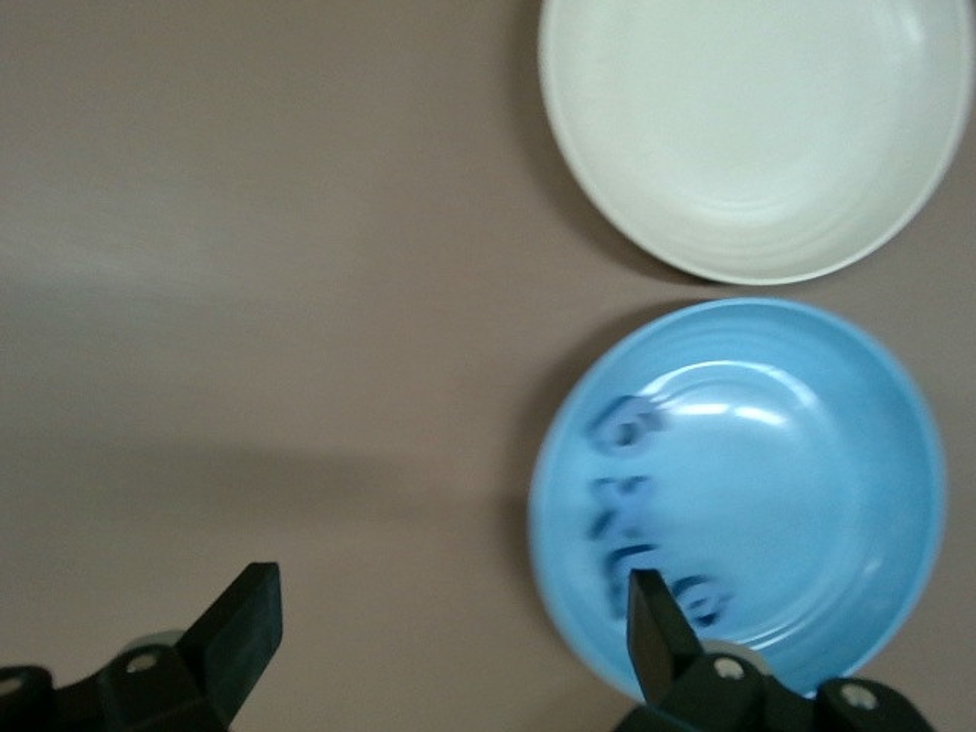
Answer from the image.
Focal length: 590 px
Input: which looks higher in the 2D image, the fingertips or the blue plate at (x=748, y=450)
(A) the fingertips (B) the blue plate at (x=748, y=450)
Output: (B)
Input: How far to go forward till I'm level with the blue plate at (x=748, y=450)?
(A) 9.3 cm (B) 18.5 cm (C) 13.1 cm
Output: (C)
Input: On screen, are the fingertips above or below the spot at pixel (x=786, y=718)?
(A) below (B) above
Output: (B)
